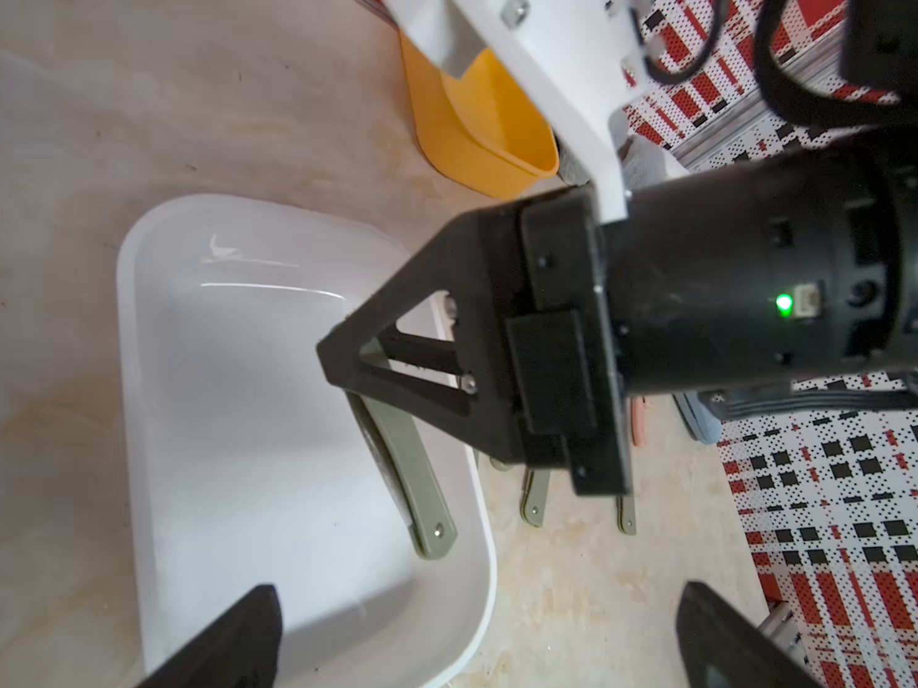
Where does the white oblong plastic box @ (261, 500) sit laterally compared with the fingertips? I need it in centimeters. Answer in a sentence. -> The left/right displacement of the white oblong plastic box @ (261, 500) relative to the tool tip is 12.1 centimeters left.
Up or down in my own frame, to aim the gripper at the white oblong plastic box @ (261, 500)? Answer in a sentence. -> In the gripper's frame, the vertical direction toward the white oblong plastic box @ (261, 500) is down.
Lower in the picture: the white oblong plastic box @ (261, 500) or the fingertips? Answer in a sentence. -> The fingertips are lower in the picture.
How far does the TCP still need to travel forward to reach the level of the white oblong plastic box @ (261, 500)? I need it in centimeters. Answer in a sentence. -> For the fingertips to be even with the white oblong plastic box @ (261, 500), the arm must advance 11.7 centimeters.
